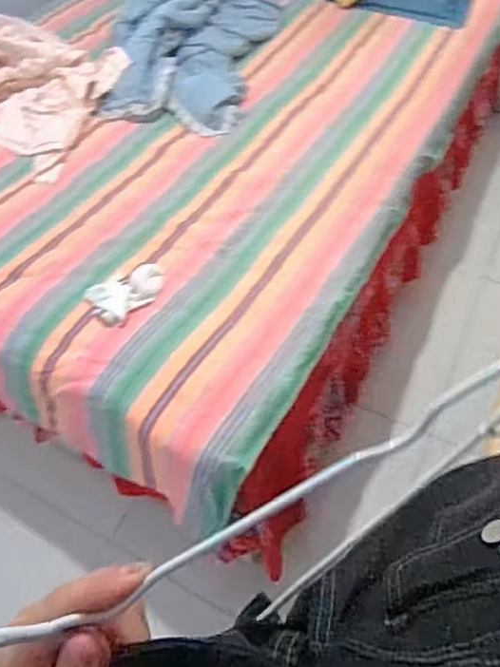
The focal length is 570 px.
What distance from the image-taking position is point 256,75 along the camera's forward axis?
6.056 ft

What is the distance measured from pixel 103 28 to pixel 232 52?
60.6 centimetres

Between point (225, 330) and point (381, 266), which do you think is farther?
point (381, 266)

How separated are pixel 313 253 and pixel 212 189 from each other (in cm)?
35.9

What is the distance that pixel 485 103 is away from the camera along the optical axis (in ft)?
6.566

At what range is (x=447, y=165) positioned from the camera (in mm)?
1723

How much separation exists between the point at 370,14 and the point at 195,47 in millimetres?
743

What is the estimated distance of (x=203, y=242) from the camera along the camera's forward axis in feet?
4.300

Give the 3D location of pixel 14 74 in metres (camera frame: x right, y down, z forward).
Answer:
(-0.742, -0.818, 1.705)

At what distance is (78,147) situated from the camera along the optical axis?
158.9cm

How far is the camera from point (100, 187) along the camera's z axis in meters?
1.516

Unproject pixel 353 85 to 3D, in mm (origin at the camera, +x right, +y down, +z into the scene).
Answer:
(322, -774, 1706)

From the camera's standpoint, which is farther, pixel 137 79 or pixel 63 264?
pixel 137 79

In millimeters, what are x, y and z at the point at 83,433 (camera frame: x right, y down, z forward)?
(-345, 201, 1215)

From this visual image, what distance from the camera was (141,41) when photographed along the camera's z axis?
172.3 centimetres

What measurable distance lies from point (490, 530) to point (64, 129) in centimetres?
159.5

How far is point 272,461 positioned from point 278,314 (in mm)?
288

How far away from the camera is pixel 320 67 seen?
186.3 centimetres

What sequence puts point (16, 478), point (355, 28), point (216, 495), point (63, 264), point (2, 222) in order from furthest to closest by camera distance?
point (355, 28) > point (16, 478) > point (2, 222) > point (63, 264) > point (216, 495)

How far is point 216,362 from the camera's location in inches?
44.61

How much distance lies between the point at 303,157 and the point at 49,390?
0.873 metres

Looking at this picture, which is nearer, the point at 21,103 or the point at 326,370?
the point at 326,370

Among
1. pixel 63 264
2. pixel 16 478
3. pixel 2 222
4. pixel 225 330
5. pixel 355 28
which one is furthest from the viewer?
pixel 355 28
